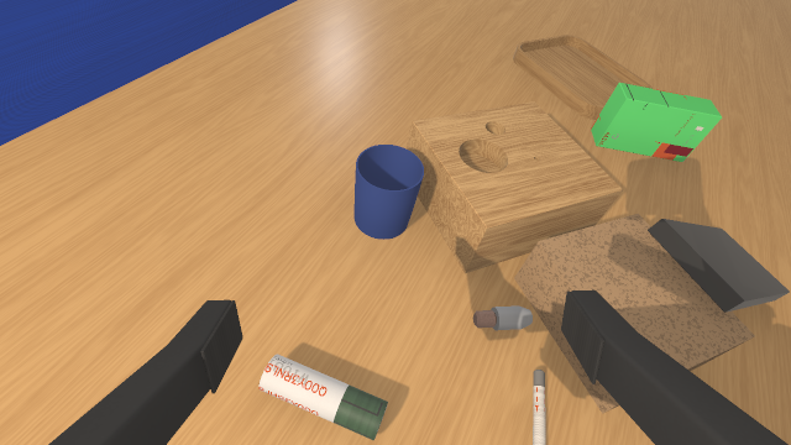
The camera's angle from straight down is 41 deg.
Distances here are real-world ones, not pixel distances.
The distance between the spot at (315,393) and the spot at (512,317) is 5.4 in.
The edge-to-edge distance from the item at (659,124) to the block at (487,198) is 3.7 in.
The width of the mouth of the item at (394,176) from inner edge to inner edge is 1.8 in.
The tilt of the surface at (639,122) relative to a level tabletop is 90 deg.
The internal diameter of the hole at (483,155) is 1.5 in.
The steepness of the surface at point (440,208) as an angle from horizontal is 90 deg.
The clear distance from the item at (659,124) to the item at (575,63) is 0.8 in.
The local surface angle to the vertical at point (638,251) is 90 deg.
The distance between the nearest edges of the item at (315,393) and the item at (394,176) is 4.5 in.
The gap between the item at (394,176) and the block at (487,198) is 0.6 in.
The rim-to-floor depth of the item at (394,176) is 2.1 in.
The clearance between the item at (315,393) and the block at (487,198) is 4.5 in.
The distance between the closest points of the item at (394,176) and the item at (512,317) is 3.3 in.
